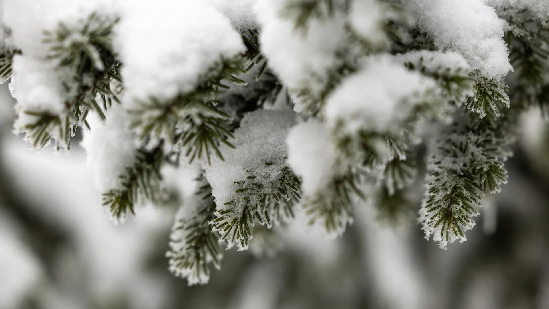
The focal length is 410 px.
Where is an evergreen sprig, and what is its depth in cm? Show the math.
Position in the image: (83, 75)
Edge pixels: (55, 147), (100, 16)
Apparent span = √((100 - 55)² + (147 - 16)²) = 139 px
True span ≈ 9.0 cm
Distance from the camera = focal length × true span / apparent span = 410 × 9.0 / 139 = 26.5 cm
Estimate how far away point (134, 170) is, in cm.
36.5
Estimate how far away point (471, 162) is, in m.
0.348
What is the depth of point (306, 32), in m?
0.225
